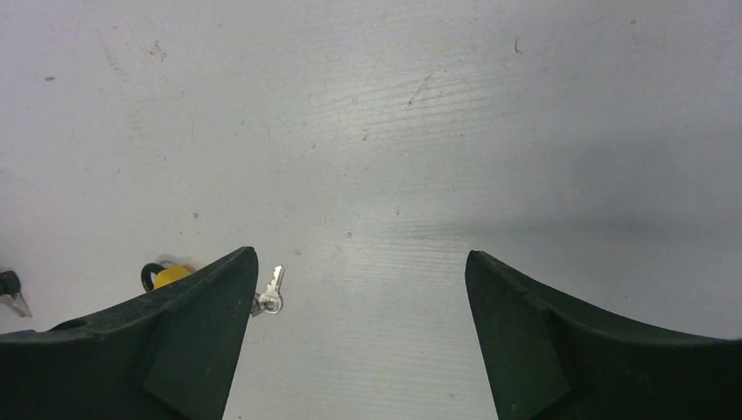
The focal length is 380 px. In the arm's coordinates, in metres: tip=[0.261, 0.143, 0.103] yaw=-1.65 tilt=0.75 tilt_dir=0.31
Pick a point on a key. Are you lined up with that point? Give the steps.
Key: at (271, 301)
Spot straight below the gripper: (415, 209)
Error right in the picture ≈ -0.110 m
Error up in the picture ≈ -0.080 m
Picture right, in the arm's axes = (cos(yaw), sin(yaw)) = (cos(-1.65), sin(-1.65)) = (-0.079, -0.997)
Picture up, in the arm's axes = (-sin(yaw), cos(yaw)) = (0.997, -0.079)
Move = error right × picture right + error up × picture up = -0.110 × (-0.079, -0.997) + (-0.080) × (0.997, -0.079) = (-0.071, 0.116) m
New position = tip + move = (0.261, 0.143) + (-0.071, 0.116) = (0.190, 0.259) m
Distance to move = √((-0.071)² + 0.116²) = 0.136 m
Lined up (within 0.02 m)? 0.136 ≥ 0.02, so no
